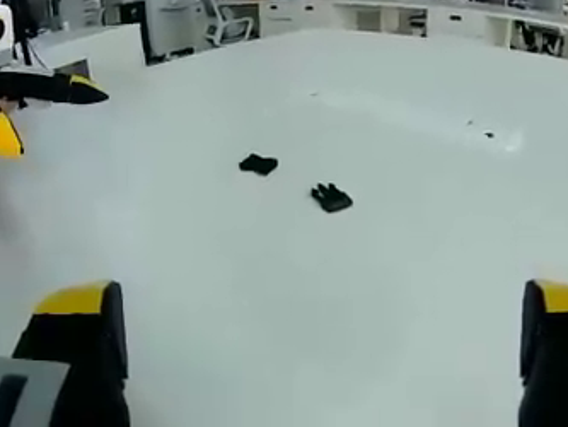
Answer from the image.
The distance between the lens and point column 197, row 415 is 13.8 centimeters.
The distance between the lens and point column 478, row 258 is 19.3 centimeters.
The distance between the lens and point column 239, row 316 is 18.4 centimeters.
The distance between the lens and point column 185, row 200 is 27.6 centimeters.
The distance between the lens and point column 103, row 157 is 35.0 centimeters.
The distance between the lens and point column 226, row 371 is 15.7 centimeters.
